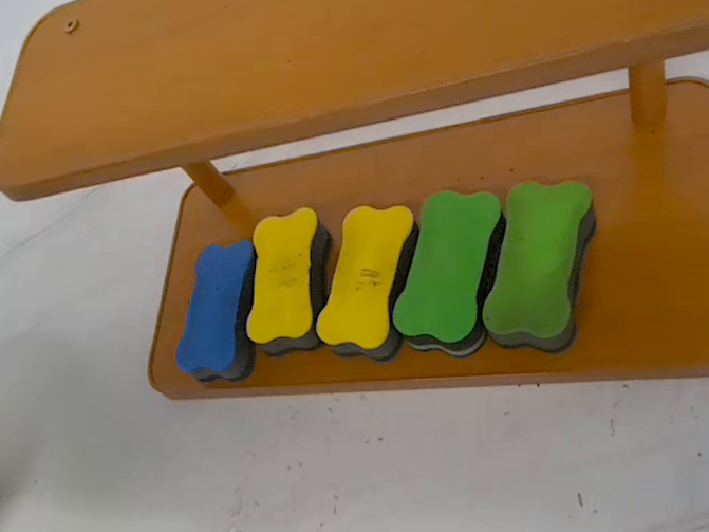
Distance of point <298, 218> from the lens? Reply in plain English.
Approximately 38.8 cm.
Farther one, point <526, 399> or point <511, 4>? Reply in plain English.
It would be point <526, 399>.
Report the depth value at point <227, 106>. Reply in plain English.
26.9 cm, roughly.
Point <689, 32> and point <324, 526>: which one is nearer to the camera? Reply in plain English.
Point <689, 32>, I think.
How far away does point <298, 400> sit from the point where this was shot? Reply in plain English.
Somewhere near 36.6 cm.
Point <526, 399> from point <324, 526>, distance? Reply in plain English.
Around 10.9 cm, point to point.
